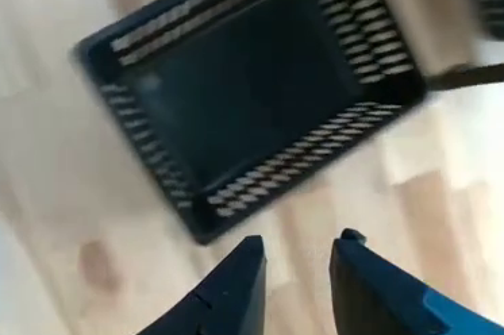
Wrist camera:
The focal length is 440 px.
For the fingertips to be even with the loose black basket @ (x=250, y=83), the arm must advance 0.17 meters.
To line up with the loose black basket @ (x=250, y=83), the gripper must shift left.
